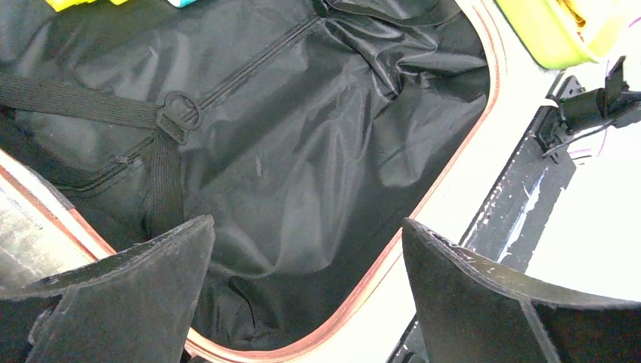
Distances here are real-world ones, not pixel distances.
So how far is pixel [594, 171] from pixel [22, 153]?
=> approx 83.3 centimetres
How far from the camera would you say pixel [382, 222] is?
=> I'd say 29.7 centimetres.
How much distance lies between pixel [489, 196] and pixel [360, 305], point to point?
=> About 33.7 centimetres, straight-line.
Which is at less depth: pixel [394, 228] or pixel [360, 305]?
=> Pixel [360, 305] is closer to the camera.
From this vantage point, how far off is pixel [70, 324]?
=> 6.4 centimetres from the camera.
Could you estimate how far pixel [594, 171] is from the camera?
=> It's about 61.6 centimetres away.
